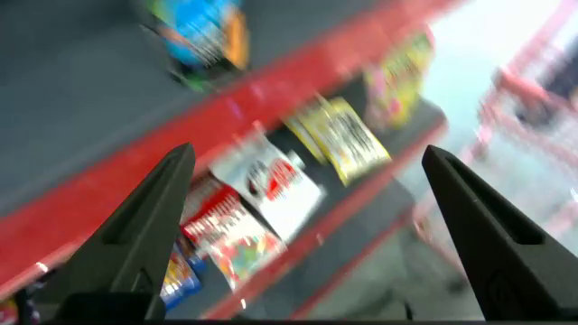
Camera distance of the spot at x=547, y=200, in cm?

That's 110 cm.

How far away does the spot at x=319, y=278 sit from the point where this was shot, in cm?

Looks like 89 cm.

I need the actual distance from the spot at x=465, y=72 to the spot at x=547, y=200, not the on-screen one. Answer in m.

The distance is about 0.66 m.

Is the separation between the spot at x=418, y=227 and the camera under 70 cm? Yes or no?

no

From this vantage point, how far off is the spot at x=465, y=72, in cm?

About 138 cm.

